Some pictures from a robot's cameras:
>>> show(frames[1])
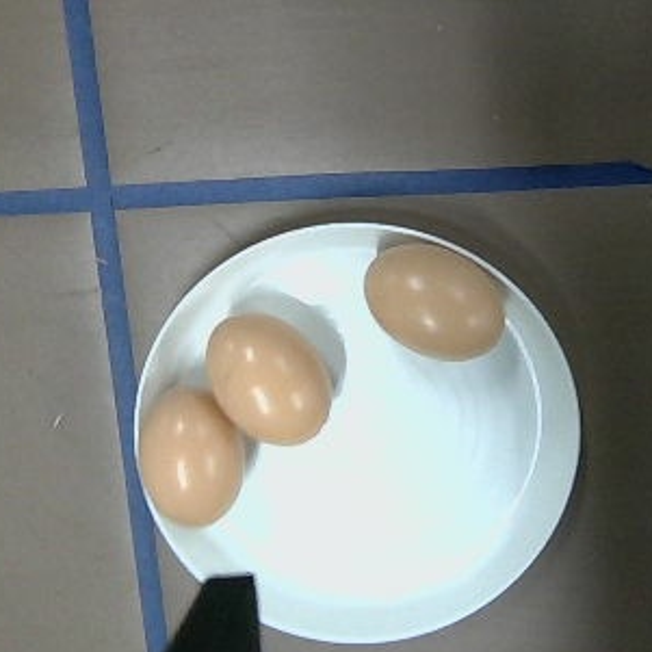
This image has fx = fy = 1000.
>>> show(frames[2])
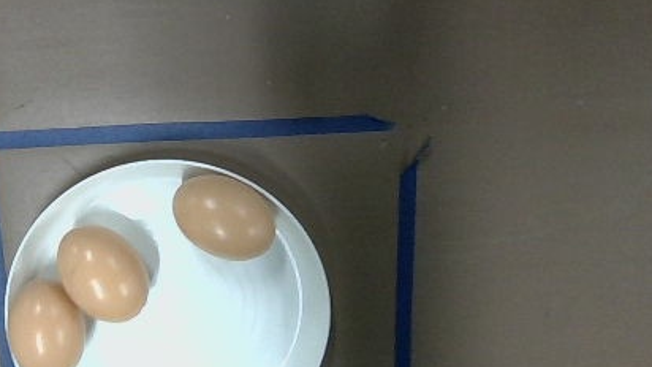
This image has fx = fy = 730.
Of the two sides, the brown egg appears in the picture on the left.
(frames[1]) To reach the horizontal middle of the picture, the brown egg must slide left.
